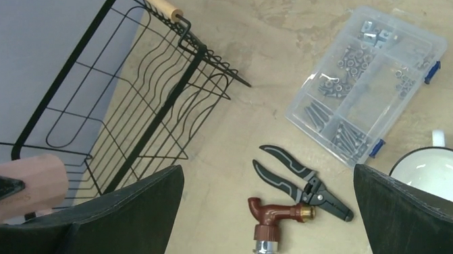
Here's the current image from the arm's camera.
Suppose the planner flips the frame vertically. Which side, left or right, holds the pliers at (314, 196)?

right

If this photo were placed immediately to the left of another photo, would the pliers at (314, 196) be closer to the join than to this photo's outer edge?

yes

